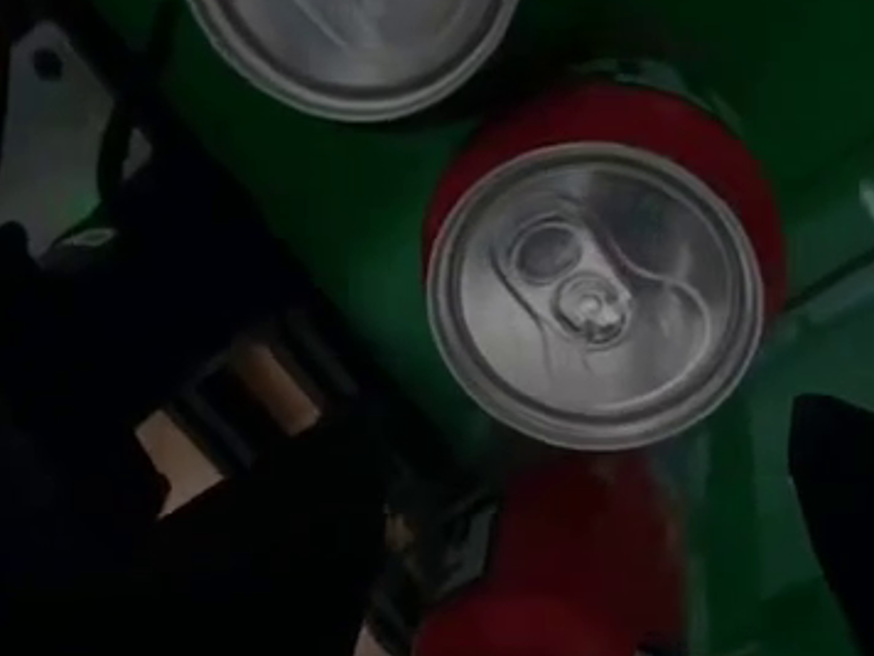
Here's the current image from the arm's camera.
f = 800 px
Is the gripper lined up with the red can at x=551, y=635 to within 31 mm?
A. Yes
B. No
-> B
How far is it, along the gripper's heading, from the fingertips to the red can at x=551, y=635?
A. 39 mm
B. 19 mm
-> A
